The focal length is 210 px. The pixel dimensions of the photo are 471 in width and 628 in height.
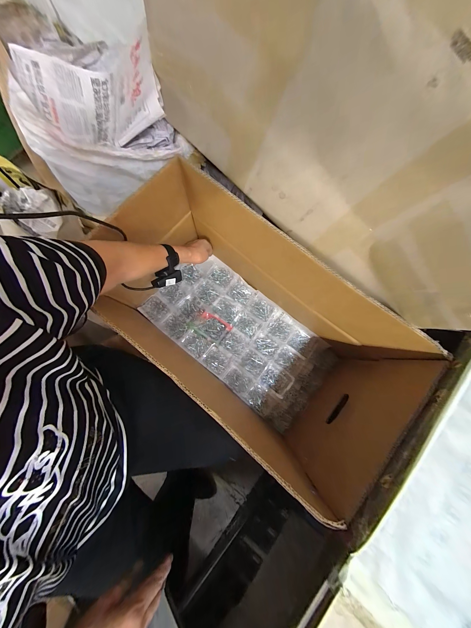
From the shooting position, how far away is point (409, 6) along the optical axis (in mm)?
150

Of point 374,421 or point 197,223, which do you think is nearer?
point 374,421

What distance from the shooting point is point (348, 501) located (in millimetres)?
313

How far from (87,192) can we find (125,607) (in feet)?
2.15

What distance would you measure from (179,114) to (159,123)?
49 mm

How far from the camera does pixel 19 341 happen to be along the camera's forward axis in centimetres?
18.1

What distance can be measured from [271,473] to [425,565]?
0.692 ft

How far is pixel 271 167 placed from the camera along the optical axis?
0.33m

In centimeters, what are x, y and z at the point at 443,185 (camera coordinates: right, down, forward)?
(21.2, -13.1, 21.5)

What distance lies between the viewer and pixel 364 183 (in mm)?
262

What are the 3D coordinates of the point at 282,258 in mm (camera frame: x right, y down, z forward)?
(94, -110, 421)

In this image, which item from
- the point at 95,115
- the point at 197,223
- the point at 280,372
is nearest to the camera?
the point at 95,115

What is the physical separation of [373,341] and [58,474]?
0.54m

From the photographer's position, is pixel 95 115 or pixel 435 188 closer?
pixel 435 188

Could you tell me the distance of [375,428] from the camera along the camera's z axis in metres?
0.42

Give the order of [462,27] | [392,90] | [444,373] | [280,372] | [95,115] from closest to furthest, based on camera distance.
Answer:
[462,27] < [392,90] < [444,373] < [95,115] < [280,372]

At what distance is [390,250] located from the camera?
11.95 inches

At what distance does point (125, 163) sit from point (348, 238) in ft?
1.33

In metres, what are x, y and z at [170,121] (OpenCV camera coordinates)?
(-0.114, -0.340, 0.373)

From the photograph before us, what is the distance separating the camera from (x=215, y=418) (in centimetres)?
30.7

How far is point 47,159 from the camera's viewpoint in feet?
1.23

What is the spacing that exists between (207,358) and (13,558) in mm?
480

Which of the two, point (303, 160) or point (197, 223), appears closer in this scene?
point (303, 160)
